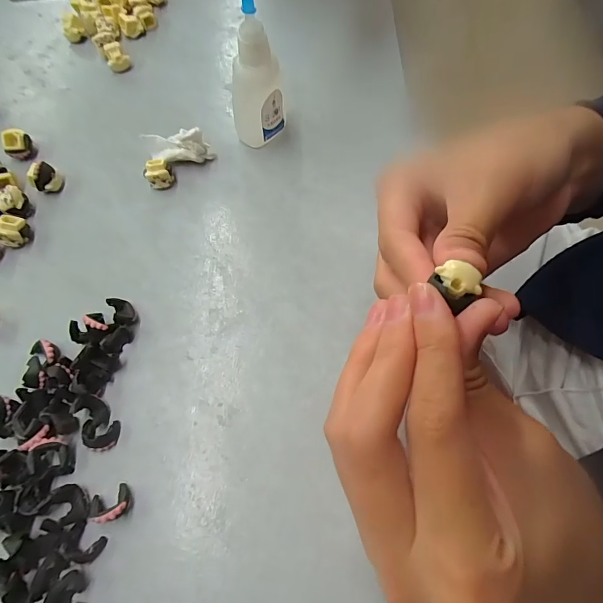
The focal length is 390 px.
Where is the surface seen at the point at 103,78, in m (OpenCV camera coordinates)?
(-0.142, -0.160, 0.280)

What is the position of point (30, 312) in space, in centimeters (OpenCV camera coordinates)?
(-14.4, 0.6, 20.8)

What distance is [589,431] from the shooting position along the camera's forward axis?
316mm

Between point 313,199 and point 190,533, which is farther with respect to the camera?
point 313,199

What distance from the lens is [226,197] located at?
0.24 meters

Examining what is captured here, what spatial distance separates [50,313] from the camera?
20.7 centimetres

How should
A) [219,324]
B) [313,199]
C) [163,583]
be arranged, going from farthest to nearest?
[313,199] → [219,324] → [163,583]

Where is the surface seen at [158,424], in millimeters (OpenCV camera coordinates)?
(-68, 59, 186)

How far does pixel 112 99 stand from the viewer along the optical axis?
27.1 centimetres

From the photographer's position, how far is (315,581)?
0.16m

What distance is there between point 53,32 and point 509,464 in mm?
399

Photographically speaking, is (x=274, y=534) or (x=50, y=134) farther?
(x=50, y=134)

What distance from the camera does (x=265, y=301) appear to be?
0.21 metres

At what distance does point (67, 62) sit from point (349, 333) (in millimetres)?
286

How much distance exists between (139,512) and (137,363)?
0.221 feet

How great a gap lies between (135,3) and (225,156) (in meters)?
0.16

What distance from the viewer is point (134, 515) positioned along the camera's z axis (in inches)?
6.74

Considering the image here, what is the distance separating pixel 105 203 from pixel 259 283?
110 mm

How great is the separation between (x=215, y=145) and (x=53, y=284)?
0.13 m

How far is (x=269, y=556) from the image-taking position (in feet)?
0.54

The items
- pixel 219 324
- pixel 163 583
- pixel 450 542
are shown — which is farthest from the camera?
pixel 219 324

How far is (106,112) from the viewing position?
26.6 cm

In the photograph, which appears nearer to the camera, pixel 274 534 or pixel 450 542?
pixel 450 542
